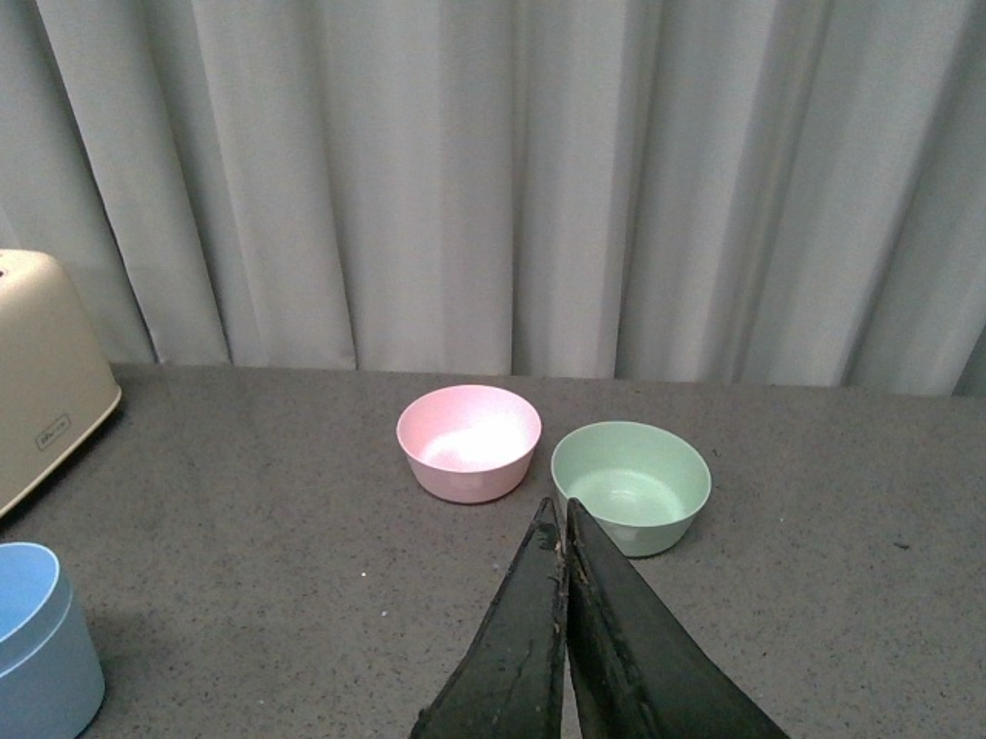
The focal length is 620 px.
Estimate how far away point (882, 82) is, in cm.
51.7
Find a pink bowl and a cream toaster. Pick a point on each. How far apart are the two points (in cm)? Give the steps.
Pink bowl: pixel (467, 438), depth ≈ 56.7 cm
Cream toaster: pixel (59, 391), depth ≈ 52.6 cm
Gap in the image plane ≈ 35.4 cm
Depth gap = 56.7 - 52.6 = 4.1 cm
Distance = √(gap in the image plane² + depth gap²) = √(35.4² + 4.1²) = 35.6 cm
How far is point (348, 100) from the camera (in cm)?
54.1
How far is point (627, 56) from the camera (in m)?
0.495
